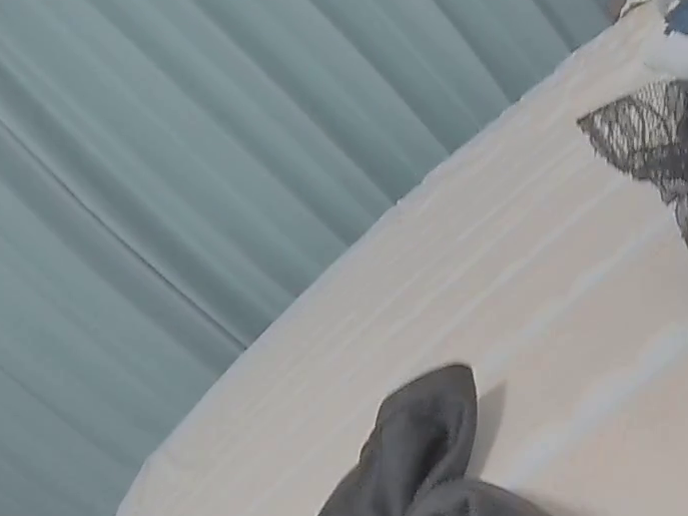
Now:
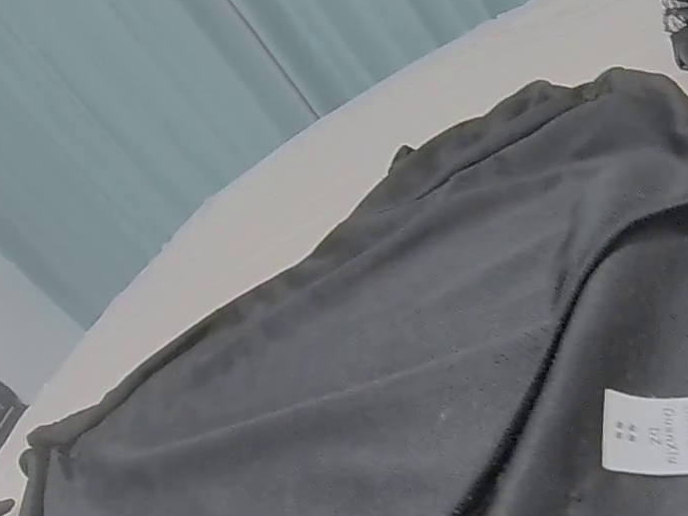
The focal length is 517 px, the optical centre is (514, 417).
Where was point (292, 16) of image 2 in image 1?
[193, 247]
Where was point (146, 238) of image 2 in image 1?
[101, 500]
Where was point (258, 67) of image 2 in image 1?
[172, 306]
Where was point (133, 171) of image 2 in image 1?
[71, 434]
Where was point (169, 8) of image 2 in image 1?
[69, 262]
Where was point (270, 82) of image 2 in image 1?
[187, 319]
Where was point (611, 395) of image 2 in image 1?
out of view
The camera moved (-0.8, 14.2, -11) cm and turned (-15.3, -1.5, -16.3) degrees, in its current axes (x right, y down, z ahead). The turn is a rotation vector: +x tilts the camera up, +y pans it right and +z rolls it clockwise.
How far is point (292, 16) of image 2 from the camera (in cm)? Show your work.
Same point in image 1: (193, 247)
Lens distortion: too large to triangulate
Depth by eye ≈ 115.7 cm
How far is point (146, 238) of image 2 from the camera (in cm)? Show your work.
Same point in image 1: (101, 500)
Lens distortion: too large to triangulate
Depth by eye ≈ 168.6 cm
